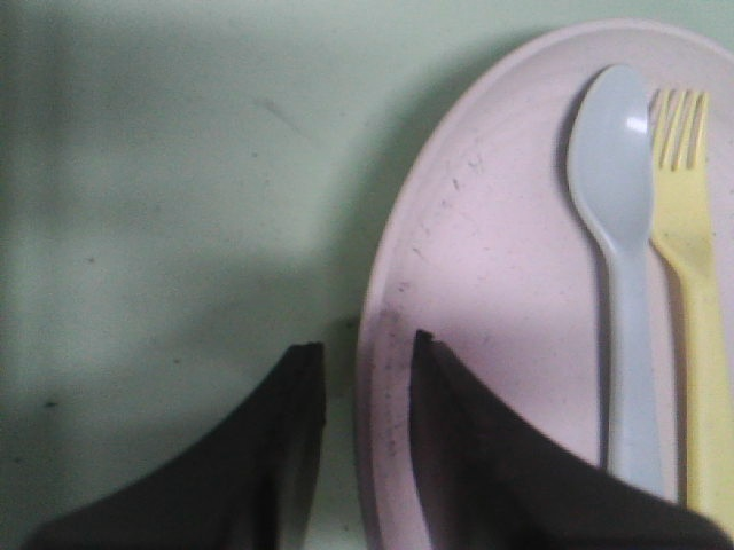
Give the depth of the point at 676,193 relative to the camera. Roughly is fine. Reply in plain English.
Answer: The point at 676,193 sits 184 mm from the camera.
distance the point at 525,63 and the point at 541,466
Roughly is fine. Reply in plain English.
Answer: The vector from the point at 525,63 to the point at 541,466 has a length of 114 mm.
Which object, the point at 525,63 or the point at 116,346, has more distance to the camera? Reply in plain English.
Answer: Looking at the point at 525,63 and the point at 116,346, the one further back is the point at 525,63.
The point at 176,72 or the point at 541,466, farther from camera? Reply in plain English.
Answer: Given the point at 176,72 and the point at 541,466, the farther one from the lens is the point at 176,72.
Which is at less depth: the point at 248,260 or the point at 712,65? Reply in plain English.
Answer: Measured from the camera, the closer of the point at 248,260 and the point at 712,65 is the point at 248,260.
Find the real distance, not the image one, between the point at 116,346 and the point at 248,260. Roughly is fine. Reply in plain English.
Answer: The straight-line distance between the point at 116,346 and the point at 248,260 is 33 mm.
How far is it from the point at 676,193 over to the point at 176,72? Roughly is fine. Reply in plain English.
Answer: The actual distance between the point at 676,193 and the point at 176,72 is close to 155 mm.
